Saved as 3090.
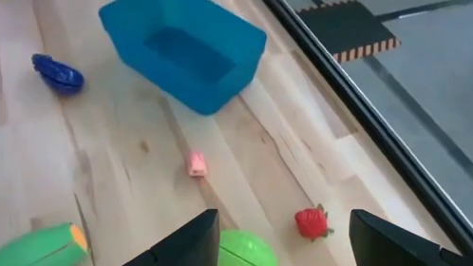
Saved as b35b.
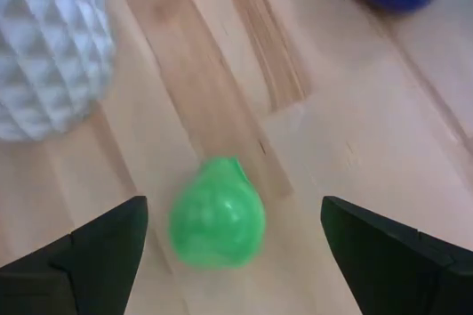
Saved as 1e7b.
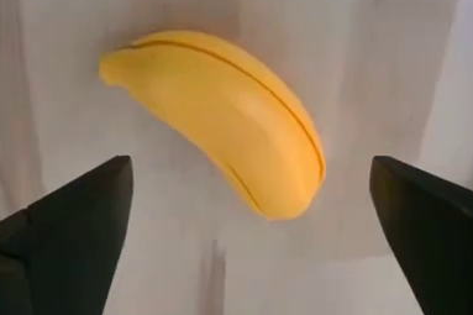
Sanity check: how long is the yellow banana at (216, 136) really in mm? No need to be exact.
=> Somewhere around 86 mm.
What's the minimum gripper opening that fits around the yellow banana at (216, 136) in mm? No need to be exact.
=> Approximately 38 mm.
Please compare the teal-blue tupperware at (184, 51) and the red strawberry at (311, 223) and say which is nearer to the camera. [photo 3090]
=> That would be the red strawberry.
